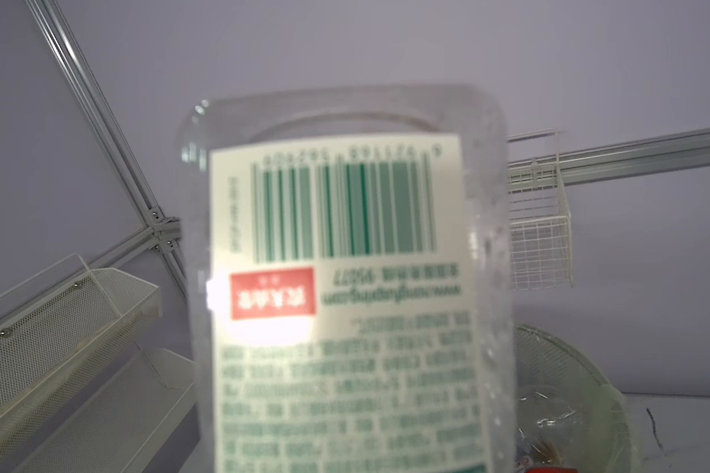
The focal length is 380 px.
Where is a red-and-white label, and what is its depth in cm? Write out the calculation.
Pixel: (267, 293)
Opposite edges: (231, 296), (314, 290)
Size in pixels = √((314 − 231)² + (296 − 290)²) = 83 px
Physical size ≈ 1.2 cm
Distance from the camera = focal length × physical size ÷ size in pixels = 380 × 1.2 ÷ 83 = 5.5 cm
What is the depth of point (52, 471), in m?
0.580
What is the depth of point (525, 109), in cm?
49.2
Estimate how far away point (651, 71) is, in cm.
43.6
